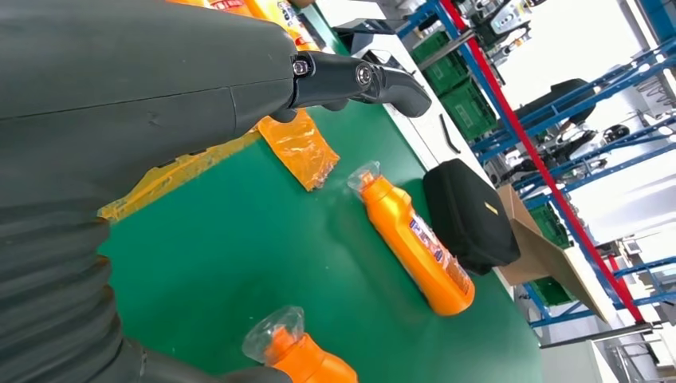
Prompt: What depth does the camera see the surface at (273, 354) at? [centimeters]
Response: 27.1 cm

